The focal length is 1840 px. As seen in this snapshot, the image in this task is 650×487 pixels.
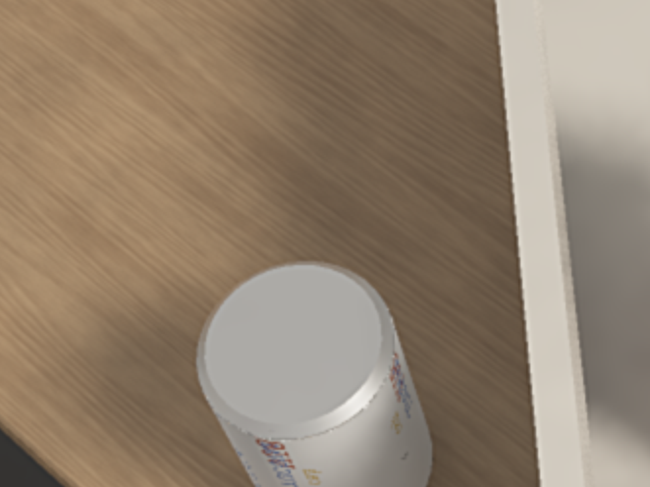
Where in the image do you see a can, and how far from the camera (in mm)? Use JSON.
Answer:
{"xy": [317, 401], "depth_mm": 665}

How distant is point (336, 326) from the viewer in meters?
0.679

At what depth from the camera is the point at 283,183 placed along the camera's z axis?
851 millimetres

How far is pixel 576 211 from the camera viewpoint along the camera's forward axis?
810 mm

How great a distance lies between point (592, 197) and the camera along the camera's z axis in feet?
2.664

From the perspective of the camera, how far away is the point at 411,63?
872mm

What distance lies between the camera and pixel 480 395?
776 mm
